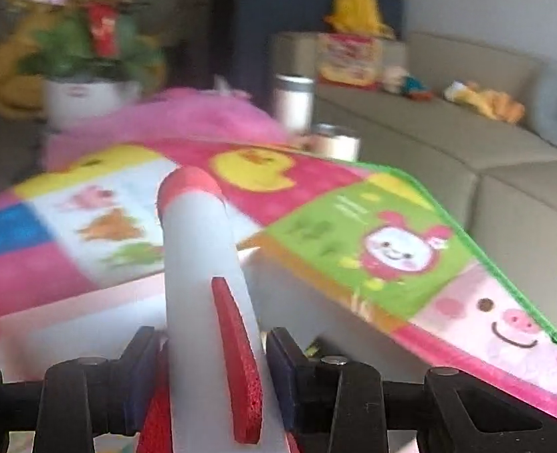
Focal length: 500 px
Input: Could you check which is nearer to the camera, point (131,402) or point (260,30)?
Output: point (131,402)
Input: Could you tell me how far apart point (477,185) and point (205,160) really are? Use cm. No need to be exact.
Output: 85 cm
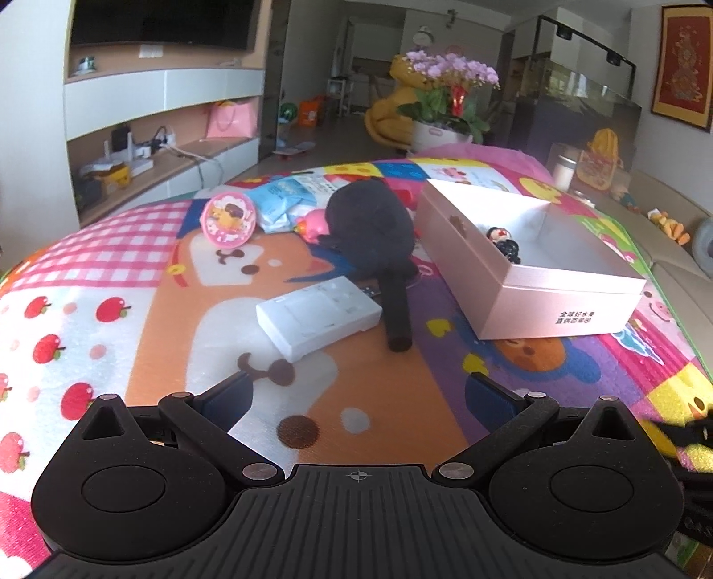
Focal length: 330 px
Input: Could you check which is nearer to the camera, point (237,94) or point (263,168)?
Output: point (237,94)
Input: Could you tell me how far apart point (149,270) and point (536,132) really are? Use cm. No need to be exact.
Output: 240 cm
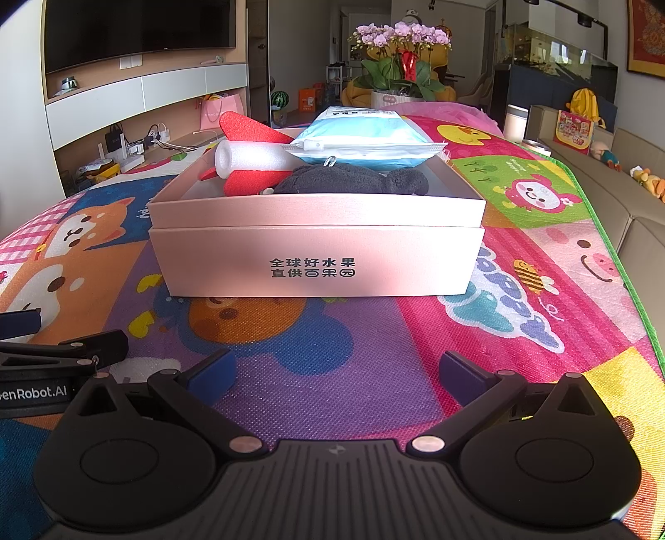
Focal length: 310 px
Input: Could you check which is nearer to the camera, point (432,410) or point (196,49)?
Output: point (432,410)
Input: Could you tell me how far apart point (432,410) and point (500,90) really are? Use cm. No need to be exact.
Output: 244 cm
